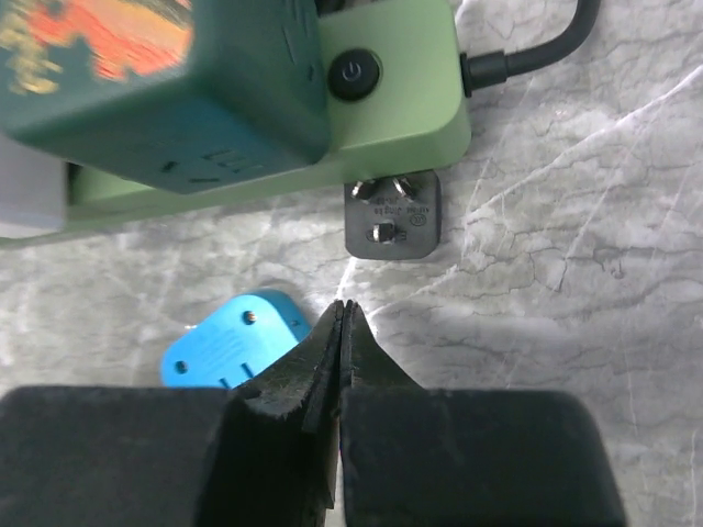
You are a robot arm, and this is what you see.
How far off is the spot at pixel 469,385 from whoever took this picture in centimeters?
17.0
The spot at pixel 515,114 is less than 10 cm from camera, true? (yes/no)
No
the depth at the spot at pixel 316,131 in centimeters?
11.4
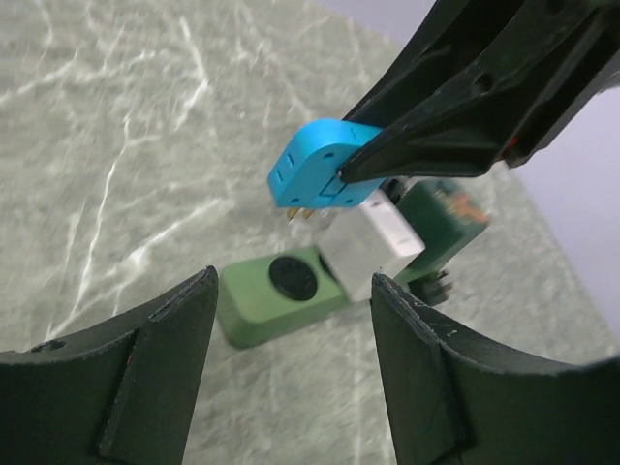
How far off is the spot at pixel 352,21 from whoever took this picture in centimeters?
64.3
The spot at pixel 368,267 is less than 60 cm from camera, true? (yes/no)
Yes
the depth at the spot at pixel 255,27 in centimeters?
45.9
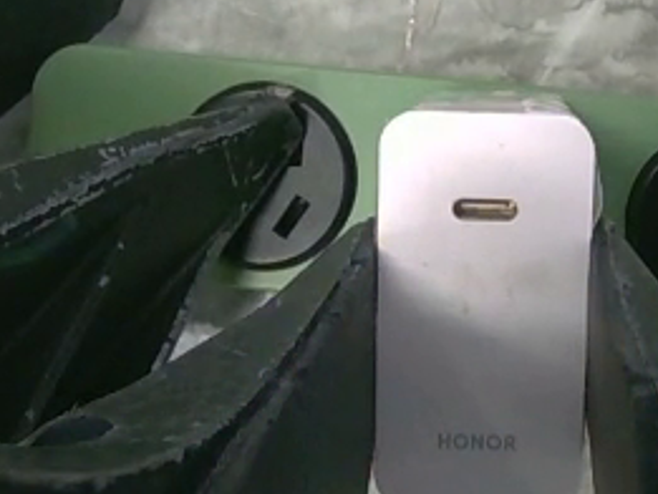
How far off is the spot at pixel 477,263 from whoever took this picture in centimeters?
13.1
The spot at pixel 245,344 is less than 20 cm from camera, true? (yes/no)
Yes
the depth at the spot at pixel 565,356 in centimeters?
13.1
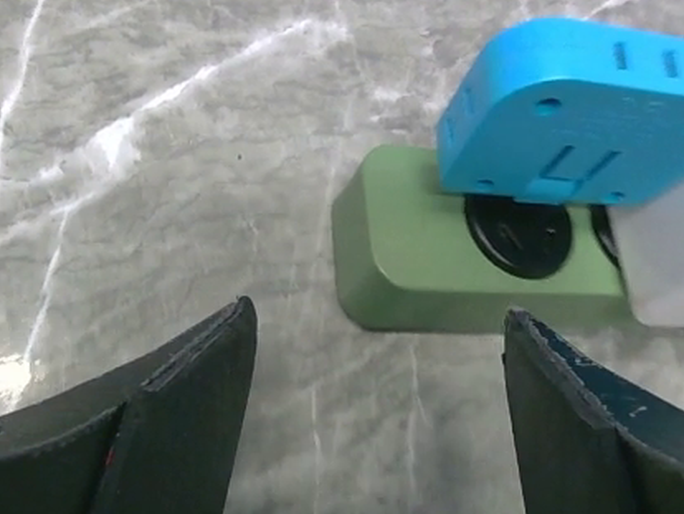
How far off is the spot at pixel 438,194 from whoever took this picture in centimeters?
17.9
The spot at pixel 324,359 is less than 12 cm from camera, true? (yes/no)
No
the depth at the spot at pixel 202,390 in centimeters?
11.5
